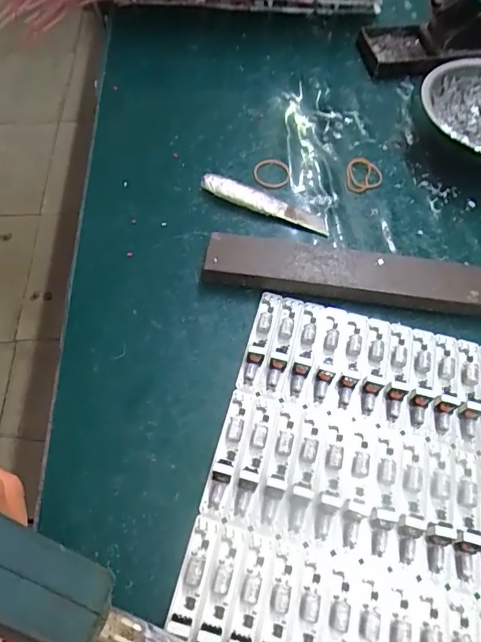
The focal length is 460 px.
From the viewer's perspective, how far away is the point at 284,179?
374 millimetres

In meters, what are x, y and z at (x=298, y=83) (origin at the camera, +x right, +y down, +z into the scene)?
(0.053, -0.218, 0.427)

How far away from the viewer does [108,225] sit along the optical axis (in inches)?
14.28

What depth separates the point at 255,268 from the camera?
314 mm

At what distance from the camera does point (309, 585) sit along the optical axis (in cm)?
23.6

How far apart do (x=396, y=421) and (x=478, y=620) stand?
0.104 meters

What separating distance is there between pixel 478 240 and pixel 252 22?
0.316 metres

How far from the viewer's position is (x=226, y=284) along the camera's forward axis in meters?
0.320

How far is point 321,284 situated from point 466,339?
0.339 feet

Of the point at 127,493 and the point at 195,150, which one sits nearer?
the point at 127,493

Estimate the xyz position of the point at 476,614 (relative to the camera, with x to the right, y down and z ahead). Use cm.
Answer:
(11.8, 14.7, 23.3)

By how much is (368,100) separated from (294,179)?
133mm

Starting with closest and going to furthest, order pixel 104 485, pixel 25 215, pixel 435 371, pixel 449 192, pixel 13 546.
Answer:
pixel 13 546 < pixel 104 485 < pixel 435 371 < pixel 449 192 < pixel 25 215

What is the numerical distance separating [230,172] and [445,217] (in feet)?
0.569

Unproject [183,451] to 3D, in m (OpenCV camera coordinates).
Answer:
(-0.033, 0.075, 0.269)

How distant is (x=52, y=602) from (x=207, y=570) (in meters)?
0.107

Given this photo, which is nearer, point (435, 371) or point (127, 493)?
point (127, 493)

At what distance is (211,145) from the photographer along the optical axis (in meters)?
0.385

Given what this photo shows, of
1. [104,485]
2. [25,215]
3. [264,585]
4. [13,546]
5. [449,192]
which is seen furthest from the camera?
[25,215]

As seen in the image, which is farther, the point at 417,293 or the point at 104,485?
the point at 417,293

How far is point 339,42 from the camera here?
466mm

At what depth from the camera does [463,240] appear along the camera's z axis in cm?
35.2

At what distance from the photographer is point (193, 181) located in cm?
36.5
